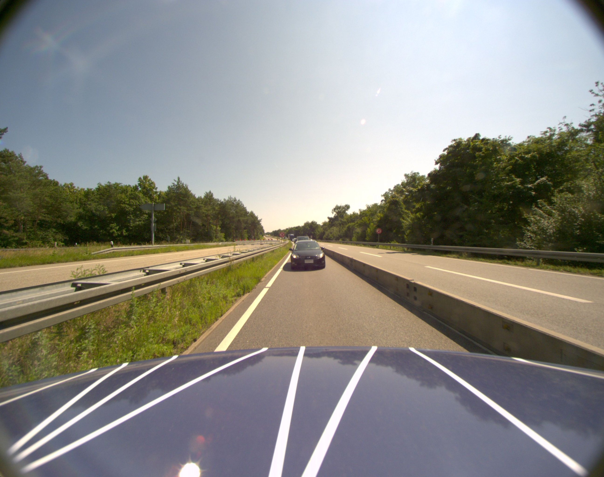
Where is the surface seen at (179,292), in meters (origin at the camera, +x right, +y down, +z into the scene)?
(-2.94, 1.22, 5.04)

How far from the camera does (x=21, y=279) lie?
781cm

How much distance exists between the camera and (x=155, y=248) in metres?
21.9

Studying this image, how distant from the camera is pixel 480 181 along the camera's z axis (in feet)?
60.8

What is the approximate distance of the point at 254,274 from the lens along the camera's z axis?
7998 mm

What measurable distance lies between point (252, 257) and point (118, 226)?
48.2 metres

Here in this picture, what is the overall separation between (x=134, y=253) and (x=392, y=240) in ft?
123

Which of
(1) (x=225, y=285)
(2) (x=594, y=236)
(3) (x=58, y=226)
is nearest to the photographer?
(1) (x=225, y=285)

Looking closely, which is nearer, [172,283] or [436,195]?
[172,283]

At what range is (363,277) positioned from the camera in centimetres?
848

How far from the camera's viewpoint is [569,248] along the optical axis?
402 inches

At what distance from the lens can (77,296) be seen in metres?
2.98

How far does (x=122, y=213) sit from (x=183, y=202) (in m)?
11.6

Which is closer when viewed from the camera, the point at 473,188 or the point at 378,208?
the point at 473,188

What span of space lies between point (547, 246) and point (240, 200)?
3043 inches

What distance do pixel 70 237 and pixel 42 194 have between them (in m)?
12.0

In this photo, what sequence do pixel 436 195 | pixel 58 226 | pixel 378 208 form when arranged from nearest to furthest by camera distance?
pixel 436 195, pixel 58 226, pixel 378 208

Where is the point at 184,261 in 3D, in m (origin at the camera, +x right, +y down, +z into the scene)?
(-7.42, 1.29, 13.28)

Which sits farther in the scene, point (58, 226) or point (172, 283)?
point (58, 226)

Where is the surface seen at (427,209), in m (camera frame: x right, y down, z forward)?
(13.37, -3.34, 22.85)

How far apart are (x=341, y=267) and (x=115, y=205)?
2068 inches

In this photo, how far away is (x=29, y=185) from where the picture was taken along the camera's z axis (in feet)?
100

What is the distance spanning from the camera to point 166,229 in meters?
51.6
